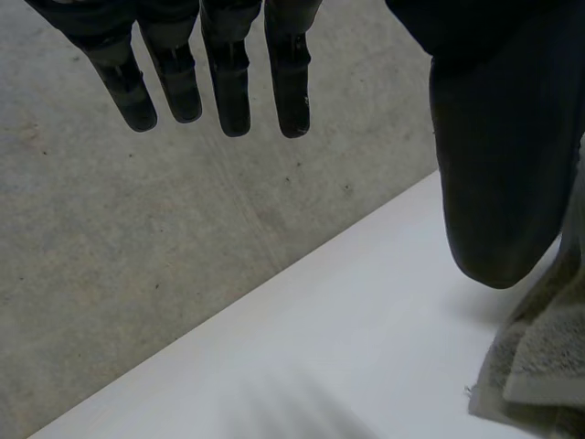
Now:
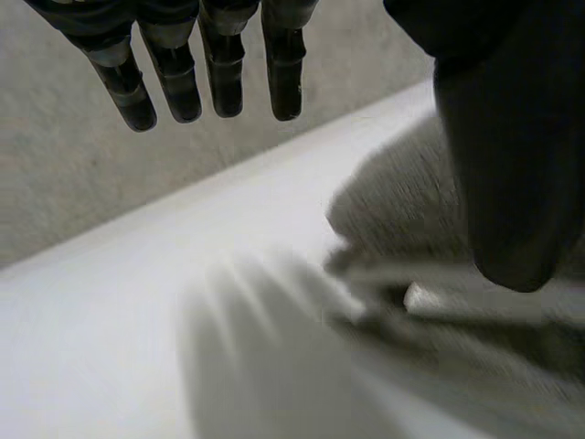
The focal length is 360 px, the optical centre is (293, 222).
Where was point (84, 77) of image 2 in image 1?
[146, 209]
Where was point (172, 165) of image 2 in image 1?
[228, 277]
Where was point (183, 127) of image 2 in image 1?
[235, 240]
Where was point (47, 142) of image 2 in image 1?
[113, 273]
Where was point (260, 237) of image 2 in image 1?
[366, 367]
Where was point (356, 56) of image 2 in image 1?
[384, 150]
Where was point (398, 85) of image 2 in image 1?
[426, 169]
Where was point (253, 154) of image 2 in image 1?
[302, 254]
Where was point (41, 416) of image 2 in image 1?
out of view
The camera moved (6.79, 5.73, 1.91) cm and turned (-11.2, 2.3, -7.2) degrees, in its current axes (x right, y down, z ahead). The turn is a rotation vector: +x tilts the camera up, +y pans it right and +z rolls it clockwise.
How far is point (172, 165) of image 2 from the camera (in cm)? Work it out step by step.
In image 1: (228, 277)
Lens distortion: small
With the camera's turn undone = (228, 277) rotated by (11.2, -2.3, 7.2) degrees = (212, 197)
Parallax in x = 212 - 172 = 40 px
Pixels from centre = 212 - 293 = -81 px
Depth = (focal length * move right - pixels from centre * move ahead) / parallax = (360 * 6.79 - (-81) * 1.91) / 40 = (2444.4 - (-154.71)) / 40 = 2599.11 / 40 = 65.0 cm
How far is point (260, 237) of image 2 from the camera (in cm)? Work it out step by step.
In image 1: (366, 367)
Lens distortion: small
With the camera's turn undone = (366, 367) rotated by (11.2, -2.3, 7.2) degrees = (334, 296)
Parallax in x = 334 - 260 = 74 px
Pixels from centre = 334 - 293 = 41 px
Depth = (focal length * move right - pixels from centre * move ahead) / parallax = (360 * 6.79 - 41 * 1.91) / 74 = (2444.4 - 78.31) / 74 = 2366.09 / 74 = 32.0 cm
